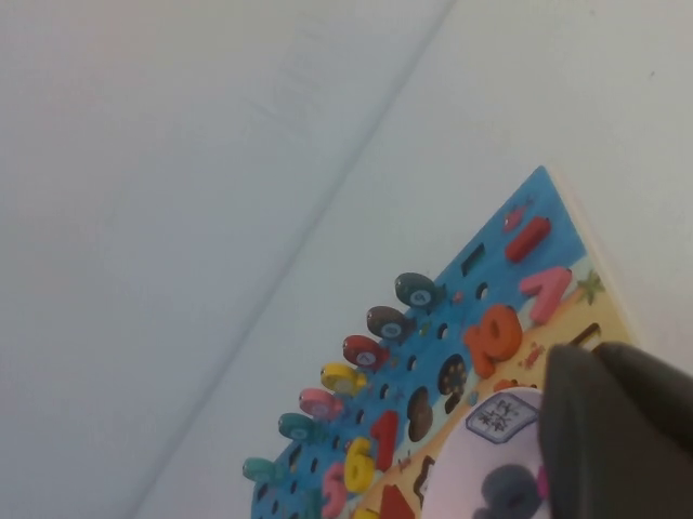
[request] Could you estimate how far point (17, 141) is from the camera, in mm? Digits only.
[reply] 752
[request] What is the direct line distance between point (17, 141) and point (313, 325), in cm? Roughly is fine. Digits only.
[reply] 40
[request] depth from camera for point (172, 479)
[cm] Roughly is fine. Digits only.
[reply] 102
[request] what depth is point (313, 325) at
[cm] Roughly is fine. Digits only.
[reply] 72
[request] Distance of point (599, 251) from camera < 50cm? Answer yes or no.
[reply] yes
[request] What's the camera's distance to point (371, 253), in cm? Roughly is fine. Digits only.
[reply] 64
